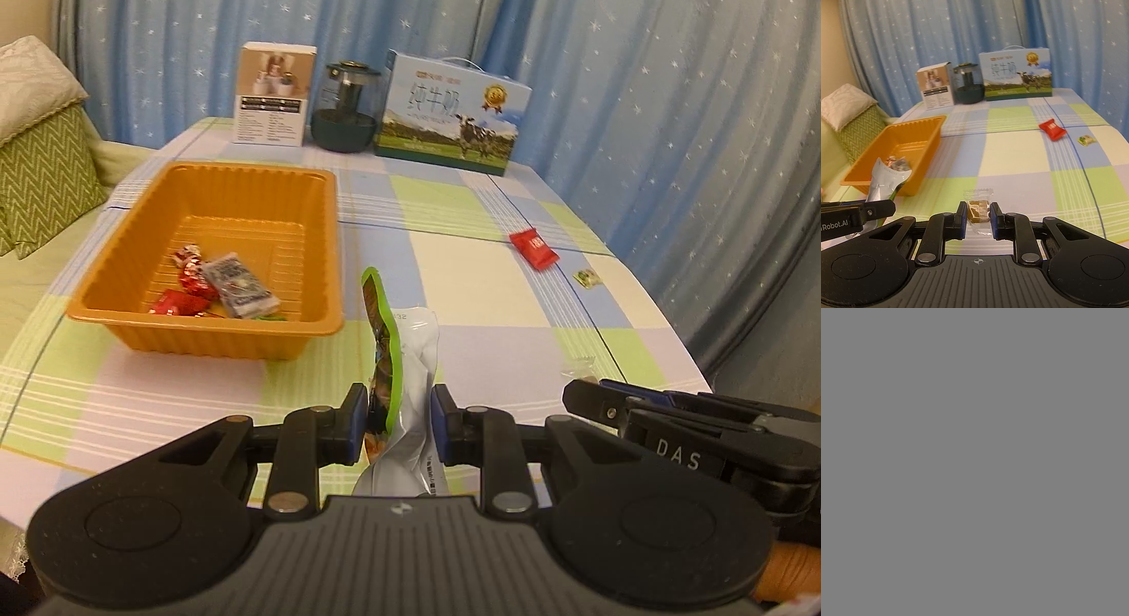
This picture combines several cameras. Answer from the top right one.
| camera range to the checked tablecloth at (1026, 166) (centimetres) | 35.9 |
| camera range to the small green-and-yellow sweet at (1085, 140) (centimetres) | 37.4 |
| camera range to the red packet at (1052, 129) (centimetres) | 41.7 |
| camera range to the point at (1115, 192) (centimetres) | 24.7 |
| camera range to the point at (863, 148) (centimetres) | 113.5 |
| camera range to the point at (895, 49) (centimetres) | 109.3 |
